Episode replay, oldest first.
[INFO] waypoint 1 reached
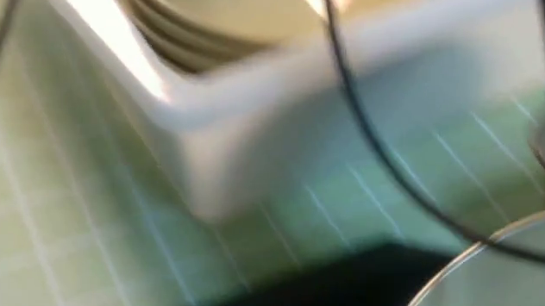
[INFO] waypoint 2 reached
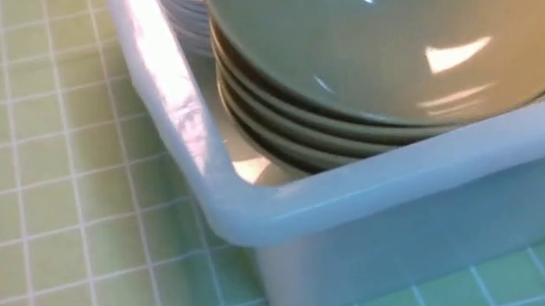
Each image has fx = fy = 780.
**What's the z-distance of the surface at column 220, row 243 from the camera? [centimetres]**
51.6

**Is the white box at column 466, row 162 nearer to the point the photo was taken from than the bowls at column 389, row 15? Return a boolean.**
true

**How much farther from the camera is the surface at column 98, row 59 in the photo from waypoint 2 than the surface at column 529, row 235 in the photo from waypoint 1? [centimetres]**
35.3

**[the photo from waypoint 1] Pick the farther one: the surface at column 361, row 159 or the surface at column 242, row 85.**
surface at column 361, row 159

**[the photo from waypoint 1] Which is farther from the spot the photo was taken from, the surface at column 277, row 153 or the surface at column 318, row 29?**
surface at column 318, row 29

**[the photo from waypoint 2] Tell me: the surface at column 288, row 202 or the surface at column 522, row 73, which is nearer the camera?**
surface at column 288, row 202

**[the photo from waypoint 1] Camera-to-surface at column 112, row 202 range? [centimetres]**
55.2

